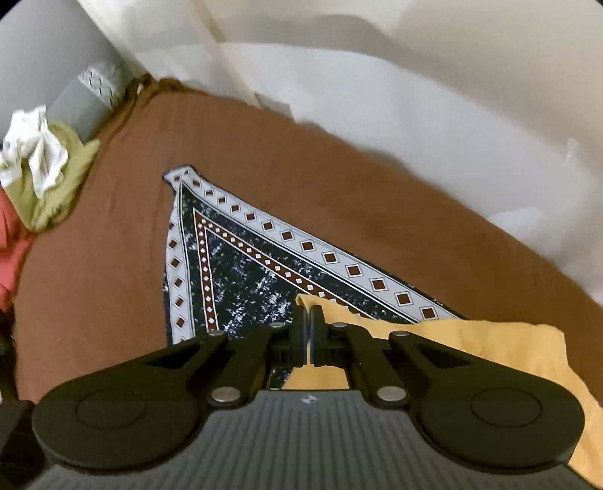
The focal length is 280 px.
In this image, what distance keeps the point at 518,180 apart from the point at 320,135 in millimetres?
217

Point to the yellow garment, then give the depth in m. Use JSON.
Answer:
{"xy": [471, 339], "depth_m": 0.164}

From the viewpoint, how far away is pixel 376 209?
0.816 ft

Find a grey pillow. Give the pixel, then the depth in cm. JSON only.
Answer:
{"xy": [87, 102], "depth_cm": 41.1}

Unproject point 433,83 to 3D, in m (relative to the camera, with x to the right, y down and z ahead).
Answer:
(0.093, -0.121, 0.167)

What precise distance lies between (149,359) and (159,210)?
0.908 feet

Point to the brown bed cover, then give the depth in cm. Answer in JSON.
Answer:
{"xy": [113, 245], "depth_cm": 29.3}

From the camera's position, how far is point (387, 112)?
22.5 centimetres

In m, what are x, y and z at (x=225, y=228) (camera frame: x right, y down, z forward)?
(-0.077, -0.018, 0.262)

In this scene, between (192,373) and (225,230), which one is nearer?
(192,373)

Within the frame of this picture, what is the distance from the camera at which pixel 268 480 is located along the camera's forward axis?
34mm

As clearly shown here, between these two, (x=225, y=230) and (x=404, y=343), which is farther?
(x=225, y=230)

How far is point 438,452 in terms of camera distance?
0.125ft

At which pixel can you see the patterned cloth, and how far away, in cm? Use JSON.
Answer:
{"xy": [241, 271], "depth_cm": 23.7}

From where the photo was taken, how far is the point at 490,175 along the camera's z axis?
197mm

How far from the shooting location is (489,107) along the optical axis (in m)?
0.148

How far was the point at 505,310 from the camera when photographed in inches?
7.21

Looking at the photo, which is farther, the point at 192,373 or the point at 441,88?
the point at 441,88

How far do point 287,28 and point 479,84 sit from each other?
0.174 metres

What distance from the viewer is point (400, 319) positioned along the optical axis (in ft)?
0.629

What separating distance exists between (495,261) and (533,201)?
64 mm
